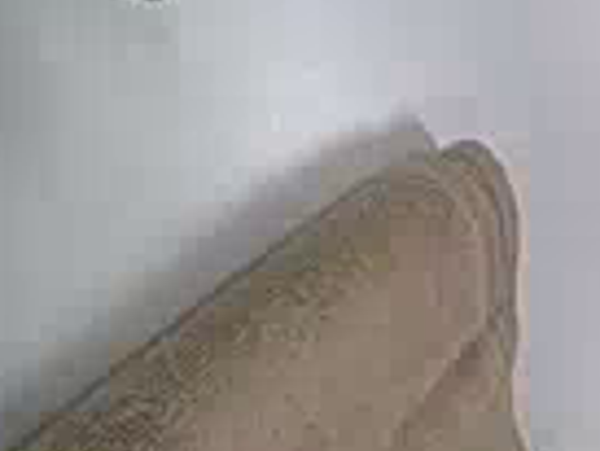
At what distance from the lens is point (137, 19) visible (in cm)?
24.7

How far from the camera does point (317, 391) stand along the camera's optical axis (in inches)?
11.20

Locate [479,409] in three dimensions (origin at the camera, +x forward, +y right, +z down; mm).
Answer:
(359, 69, 71)

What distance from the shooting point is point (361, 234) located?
0.955ft

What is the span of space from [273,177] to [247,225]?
0.63 inches

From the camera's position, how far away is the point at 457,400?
1.142ft

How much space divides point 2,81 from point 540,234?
23.6 centimetres

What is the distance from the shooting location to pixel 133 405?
25.4cm

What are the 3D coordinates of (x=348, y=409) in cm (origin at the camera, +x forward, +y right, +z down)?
(29.6, 1.6, 5.6)

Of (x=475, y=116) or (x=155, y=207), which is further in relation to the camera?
(x=475, y=116)

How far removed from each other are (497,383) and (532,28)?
13.8 centimetres

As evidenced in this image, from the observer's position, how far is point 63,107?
243 millimetres

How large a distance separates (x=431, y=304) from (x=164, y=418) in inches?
3.76

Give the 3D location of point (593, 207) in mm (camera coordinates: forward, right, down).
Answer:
(422, 134, -8)

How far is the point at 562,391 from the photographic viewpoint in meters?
0.453

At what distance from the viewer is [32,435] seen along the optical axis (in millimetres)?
263

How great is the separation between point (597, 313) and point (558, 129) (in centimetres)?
11.6

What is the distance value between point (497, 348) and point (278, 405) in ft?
0.384

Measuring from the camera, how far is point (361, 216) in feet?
0.966
